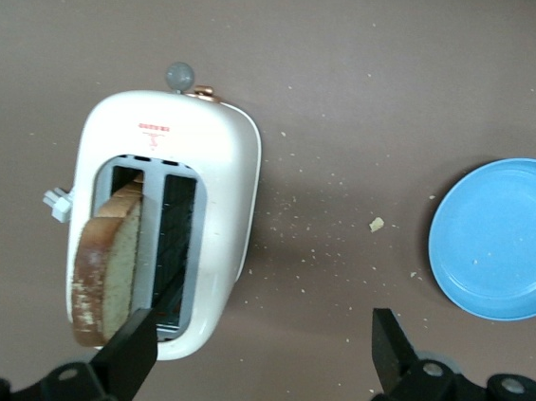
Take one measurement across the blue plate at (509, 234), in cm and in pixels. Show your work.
Real size ≈ 20.0 cm
Edges: (508, 159), (508, 319)
Apparent size = 319 − 159 = 160 px
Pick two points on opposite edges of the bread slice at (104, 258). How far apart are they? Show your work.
Real size ≈ 10.2 cm
Edges: (95, 345), (112, 196)
Apparent size = √((112 − 95)² + (345 − 196)²) = 150 px
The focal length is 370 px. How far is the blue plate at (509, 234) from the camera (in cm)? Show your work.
Distance = focal length × real size ÷ apparent size = 370 × 20.0 ÷ 160 = 46.2 cm
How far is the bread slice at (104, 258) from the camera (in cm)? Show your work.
Distance = focal length × real size ÷ apparent size = 370 × 10.2 ÷ 150 = 25.2 cm
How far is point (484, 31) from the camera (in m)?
0.423
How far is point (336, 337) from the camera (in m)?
0.473
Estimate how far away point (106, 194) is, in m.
0.289
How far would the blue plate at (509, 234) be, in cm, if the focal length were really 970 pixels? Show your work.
Distance = focal length × real size ÷ apparent size = 970 × 20.0 ÷ 160 = 121.2 cm
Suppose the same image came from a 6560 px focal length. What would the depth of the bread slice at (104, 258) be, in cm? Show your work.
Distance = focal length × real size ÷ apparent size = 6560 × 10.2 ÷ 150 = 446.1 cm
